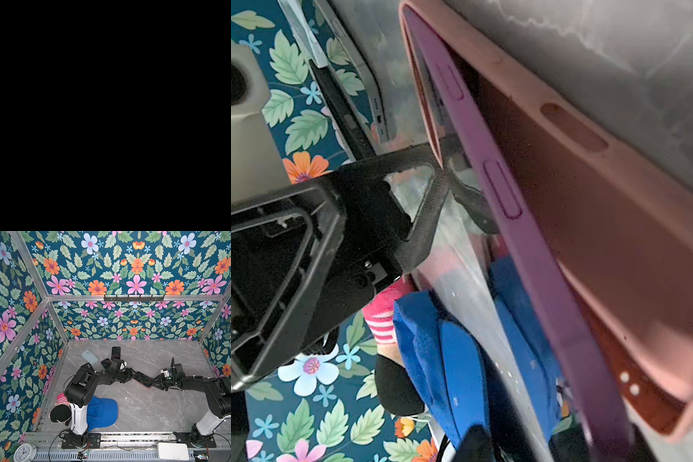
What distance is the surface at column 595, row 382 from the camera at?
[A] 35.2 cm
[B] 16.4 cm
[C] 75.8 cm
[D] 7.6 cm
=> D
What distance is the surface at column 235, row 186 from the camera at?
[A] 22.3 cm
[B] 45.9 cm
=> A
What distance is the surface at column 630, row 454 from the camera at?
[A] 7.7 cm
[B] 31.2 cm
[C] 3.9 cm
[D] 15.5 cm
=> A
What distance is the surface at column 597, row 116 from the camera at?
[A] 5.5 cm
[B] 17.7 cm
[C] 9.8 cm
=> C
